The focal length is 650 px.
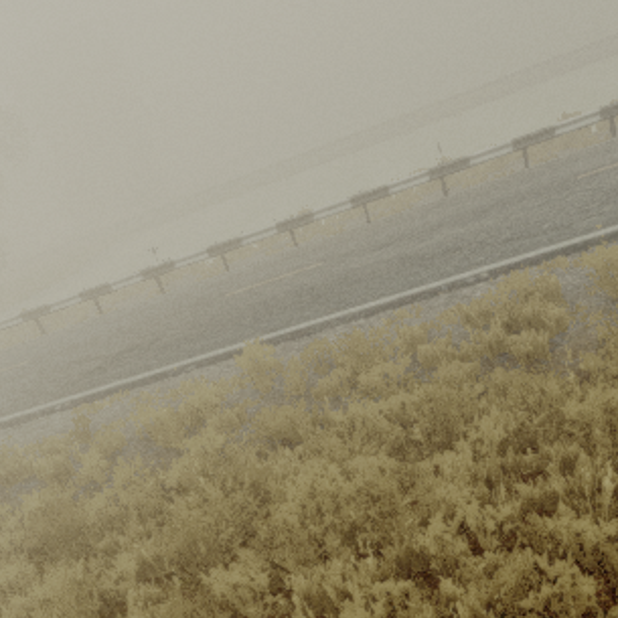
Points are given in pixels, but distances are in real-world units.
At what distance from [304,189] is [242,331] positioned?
2984 cm

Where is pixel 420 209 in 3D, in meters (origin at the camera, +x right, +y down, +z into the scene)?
(2.60, -2.25, 16.71)

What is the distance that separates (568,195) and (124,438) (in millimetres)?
9071

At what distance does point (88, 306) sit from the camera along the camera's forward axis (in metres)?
21.9

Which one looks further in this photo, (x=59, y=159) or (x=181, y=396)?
(x=59, y=159)

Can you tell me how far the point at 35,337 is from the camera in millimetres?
19332

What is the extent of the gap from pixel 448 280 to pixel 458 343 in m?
2.32

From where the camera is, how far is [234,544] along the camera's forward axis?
5.45 meters

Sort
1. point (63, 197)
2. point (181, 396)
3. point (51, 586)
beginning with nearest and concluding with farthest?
1. point (51, 586)
2. point (181, 396)
3. point (63, 197)

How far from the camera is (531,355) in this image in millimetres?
7426

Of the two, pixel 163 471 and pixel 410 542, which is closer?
pixel 410 542

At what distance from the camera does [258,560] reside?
4.86m

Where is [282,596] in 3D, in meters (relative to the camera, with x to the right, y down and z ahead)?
(-0.22, 2.38, 5.05)

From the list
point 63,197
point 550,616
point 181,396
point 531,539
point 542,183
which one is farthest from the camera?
point 63,197

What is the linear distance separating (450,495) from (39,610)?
3.53 metres

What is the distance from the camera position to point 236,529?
5.88 m

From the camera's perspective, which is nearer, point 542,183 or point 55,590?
point 55,590

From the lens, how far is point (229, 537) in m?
5.44
